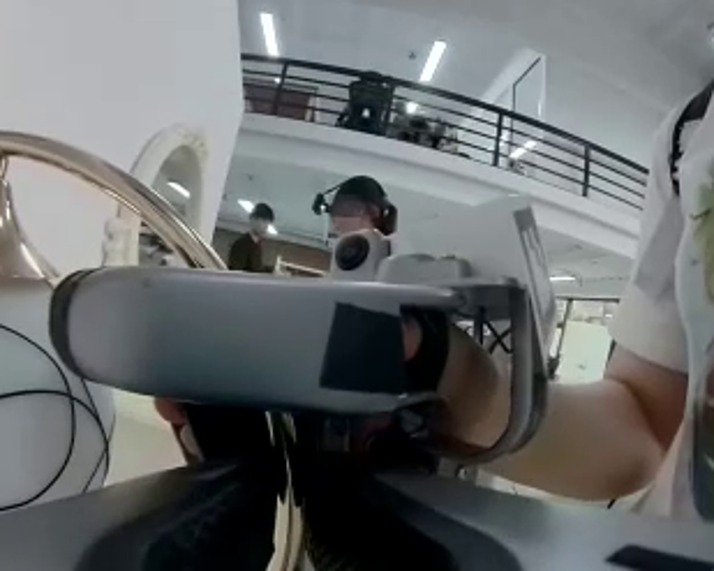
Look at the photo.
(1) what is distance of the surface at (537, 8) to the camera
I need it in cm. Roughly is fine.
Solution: 390 cm
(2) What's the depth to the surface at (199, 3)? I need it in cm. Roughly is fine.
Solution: 97 cm
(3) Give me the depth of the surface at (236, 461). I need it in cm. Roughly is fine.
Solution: 9 cm
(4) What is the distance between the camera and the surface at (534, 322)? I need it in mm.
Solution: 113 mm
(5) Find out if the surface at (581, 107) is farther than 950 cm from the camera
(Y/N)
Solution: N
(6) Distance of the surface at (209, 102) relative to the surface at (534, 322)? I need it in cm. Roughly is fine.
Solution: 161 cm
